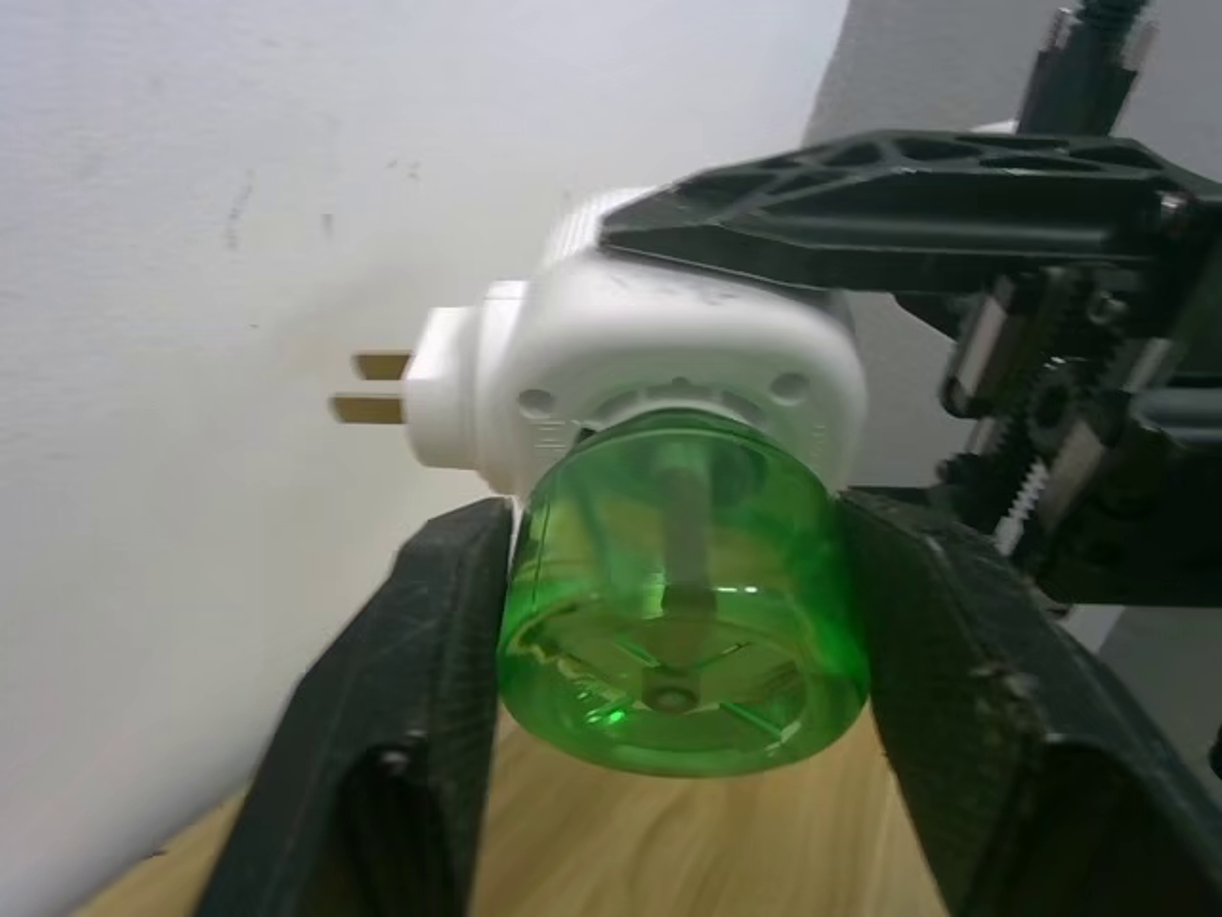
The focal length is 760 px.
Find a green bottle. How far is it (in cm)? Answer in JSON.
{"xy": [680, 635], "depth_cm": 8.1}
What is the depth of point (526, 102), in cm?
29.9
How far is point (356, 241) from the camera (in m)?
0.242
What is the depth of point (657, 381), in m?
0.097
